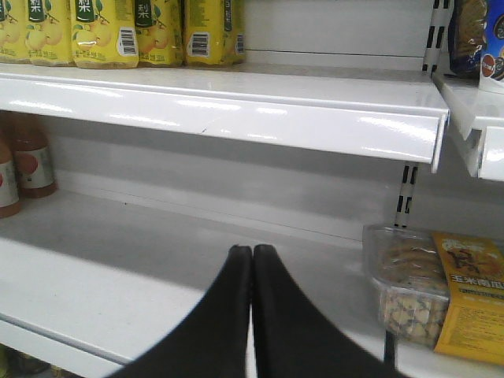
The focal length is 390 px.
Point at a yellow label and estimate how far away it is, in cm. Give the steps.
Pixel: (473, 261)
Endpoints: (468, 236), (468, 357)
Size in the image = 357 − 236 = 121 px
Actual size ≈ 15.2 cm
Distance from the camera = focal length × actual size ÷ size in the image = 390 × 15.2 ÷ 121 = 49.0 cm
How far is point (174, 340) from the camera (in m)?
0.07
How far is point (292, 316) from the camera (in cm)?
7.8
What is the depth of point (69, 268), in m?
0.60
